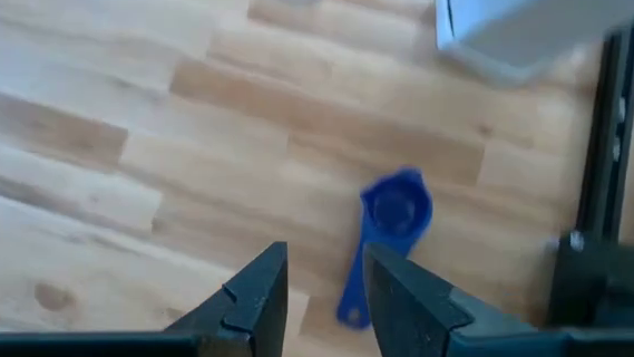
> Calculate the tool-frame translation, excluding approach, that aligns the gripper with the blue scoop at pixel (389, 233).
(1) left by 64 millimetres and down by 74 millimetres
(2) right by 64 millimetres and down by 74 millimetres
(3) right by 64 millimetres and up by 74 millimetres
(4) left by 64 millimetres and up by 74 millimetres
(2)
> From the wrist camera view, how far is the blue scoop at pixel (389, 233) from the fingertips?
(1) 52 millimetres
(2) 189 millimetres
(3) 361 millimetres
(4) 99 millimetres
(2)
